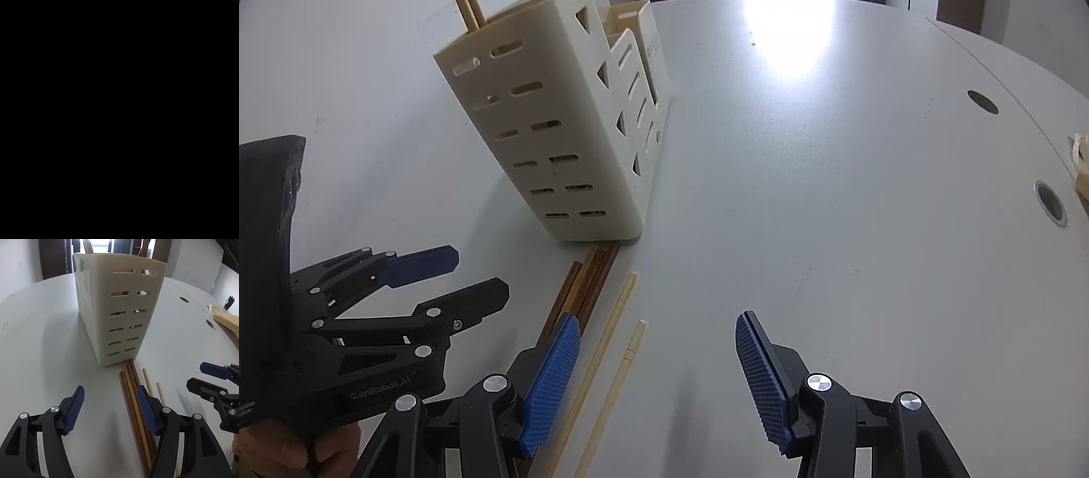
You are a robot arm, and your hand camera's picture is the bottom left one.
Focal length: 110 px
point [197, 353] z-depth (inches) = 9.9
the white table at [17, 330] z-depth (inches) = 8.3
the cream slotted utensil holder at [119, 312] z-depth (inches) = 4.6
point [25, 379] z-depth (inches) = 6.0
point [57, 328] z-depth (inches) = 9.1
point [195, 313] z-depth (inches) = 15.3
